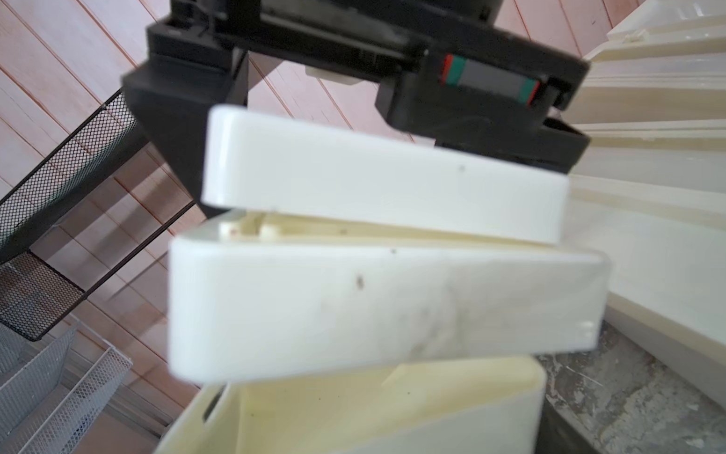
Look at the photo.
The real-world distance between the surface at 32,421 and the surface at 586,263 is approximately 699 mm.
Of the lid located at 384,172 and the surface at 638,25, the more distant from the viewpoint is the surface at 638,25.
The surface at 32,421 appears at a camera distance of 462 mm.
The surface at 49,89 has a depth from the camera of 451 mm.
Taking the surface at 586,263 as the reference, the surface at 698,86 is farther away by 178 mm.
The straight-line distance between the surface at 638,25 and the lid located at 384,172 is 487 mm.
